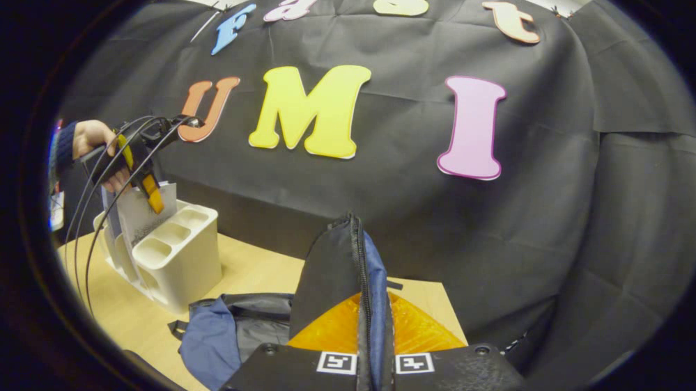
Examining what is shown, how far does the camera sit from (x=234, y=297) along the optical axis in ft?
1.254

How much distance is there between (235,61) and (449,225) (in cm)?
103.6

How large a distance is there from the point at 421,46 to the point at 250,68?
60.0 cm

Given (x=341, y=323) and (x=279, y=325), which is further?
(x=279, y=325)

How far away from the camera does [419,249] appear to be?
58.9cm

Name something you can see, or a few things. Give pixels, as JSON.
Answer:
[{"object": "schoolbag", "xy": [349, 274]}]

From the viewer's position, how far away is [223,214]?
2.395 ft

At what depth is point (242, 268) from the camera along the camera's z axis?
0.573 meters

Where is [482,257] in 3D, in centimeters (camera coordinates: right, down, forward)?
(36.9, 18.8, 53.0)

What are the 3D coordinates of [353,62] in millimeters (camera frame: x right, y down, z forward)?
(6, -460, 583)

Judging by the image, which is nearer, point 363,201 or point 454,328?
point 454,328

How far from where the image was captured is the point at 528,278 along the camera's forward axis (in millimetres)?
475

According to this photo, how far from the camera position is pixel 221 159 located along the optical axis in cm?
70.9

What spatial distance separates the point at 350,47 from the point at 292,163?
0.461 meters

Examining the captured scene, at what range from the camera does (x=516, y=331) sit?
488 millimetres

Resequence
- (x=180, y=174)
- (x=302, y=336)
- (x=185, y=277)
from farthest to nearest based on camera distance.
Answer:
(x=180, y=174), (x=185, y=277), (x=302, y=336)

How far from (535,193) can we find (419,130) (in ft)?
1.217

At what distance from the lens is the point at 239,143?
2.264ft
